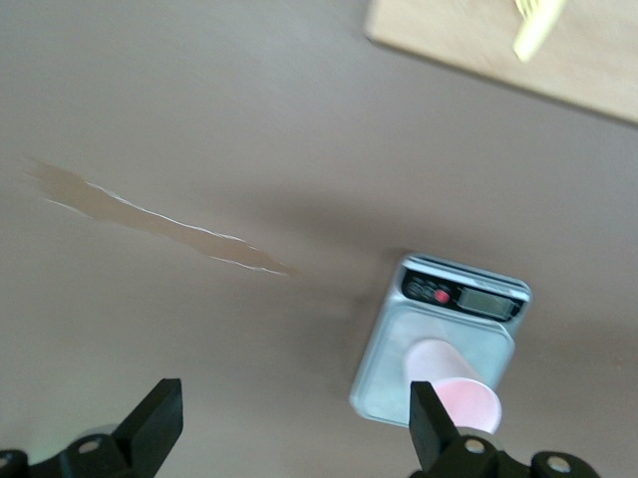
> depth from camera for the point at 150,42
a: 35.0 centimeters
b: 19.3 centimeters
a
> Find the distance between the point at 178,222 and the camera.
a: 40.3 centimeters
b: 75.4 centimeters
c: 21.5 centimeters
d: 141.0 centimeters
a
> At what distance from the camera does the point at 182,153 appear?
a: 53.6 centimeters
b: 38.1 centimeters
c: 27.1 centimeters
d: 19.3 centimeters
b
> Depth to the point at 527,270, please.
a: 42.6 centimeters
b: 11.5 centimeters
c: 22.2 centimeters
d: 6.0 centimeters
a
